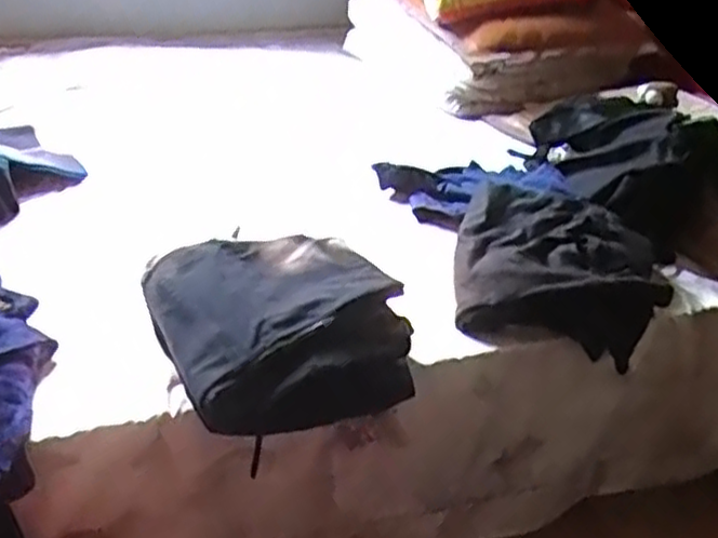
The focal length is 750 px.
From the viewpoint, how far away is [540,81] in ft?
4.90

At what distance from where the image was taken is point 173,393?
711 mm

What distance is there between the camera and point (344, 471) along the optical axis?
0.79 meters

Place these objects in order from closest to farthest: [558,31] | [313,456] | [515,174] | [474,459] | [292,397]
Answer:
[292,397], [313,456], [474,459], [515,174], [558,31]

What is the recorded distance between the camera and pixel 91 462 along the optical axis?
2.186 feet

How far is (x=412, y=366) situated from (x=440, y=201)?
0.40 metres

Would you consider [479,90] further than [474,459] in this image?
Yes

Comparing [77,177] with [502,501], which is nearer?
[502,501]

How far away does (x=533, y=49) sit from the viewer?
1.42 m

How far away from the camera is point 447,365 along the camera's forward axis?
0.79 meters

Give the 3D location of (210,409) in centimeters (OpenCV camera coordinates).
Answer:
(-12.6, 12.0, 63.6)

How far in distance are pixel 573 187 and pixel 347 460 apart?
540mm

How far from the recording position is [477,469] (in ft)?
2.82

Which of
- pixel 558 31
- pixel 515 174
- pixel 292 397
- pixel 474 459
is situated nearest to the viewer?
pixel 292 397

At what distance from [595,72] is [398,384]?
107.5 cm

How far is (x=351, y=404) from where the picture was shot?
0.71 m

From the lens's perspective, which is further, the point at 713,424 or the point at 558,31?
the point at 558,31

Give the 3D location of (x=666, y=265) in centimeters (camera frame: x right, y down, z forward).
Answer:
(40.4, -0.5, 98.5)

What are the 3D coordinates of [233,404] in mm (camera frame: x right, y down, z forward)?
(-108, 116, 641)

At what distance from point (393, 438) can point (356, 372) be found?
13.3 centimetres

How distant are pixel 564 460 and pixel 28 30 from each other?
1.13m

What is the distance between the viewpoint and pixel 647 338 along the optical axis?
2.877 feet

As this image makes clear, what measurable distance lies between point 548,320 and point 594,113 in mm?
448
